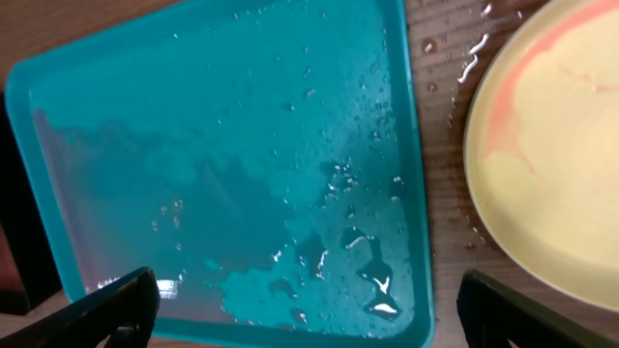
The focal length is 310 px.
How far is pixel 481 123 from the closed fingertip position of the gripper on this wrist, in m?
0.15

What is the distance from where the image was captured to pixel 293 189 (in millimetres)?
255

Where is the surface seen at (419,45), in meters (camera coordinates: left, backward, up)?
(-0.074, -0.206, 0.084)

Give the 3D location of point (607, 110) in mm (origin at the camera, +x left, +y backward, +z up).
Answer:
(-170, -176, 35)

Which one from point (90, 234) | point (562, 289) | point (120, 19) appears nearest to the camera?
point (562, 289)

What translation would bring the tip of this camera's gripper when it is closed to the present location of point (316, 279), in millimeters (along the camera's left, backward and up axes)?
(-9, -171, -56)

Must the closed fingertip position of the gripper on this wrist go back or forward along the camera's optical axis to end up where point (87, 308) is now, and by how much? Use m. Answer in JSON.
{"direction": "back", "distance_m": 0.027}

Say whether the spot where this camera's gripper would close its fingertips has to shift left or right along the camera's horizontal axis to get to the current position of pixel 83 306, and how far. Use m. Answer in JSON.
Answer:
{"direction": "left", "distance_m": 0.049}

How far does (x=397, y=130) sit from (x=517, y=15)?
96mm

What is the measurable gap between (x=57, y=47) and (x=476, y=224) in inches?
15.63

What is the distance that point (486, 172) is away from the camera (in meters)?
0.20

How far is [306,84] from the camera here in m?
0.23

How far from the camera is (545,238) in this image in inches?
7.80

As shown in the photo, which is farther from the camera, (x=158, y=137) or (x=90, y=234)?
(x=90, y=234)

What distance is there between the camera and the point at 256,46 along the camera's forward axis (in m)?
0.24

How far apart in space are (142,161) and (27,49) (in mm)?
183

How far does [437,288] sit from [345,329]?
0.283 feet

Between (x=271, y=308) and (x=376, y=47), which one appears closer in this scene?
(x=376, y=47)

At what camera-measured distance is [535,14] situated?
16.5 centimetres

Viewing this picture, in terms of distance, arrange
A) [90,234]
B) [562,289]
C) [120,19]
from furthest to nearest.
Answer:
[90,234] > [120,19] > [562,289]

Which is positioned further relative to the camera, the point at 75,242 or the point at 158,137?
the point at 75,242

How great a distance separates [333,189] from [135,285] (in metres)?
0.17

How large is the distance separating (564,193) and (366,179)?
122mm

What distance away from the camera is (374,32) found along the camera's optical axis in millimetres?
212

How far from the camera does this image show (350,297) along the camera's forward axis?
0.845 ft

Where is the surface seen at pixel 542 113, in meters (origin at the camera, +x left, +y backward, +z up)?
(-0.140, -0.185, 0.035)

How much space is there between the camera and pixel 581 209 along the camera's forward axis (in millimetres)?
189
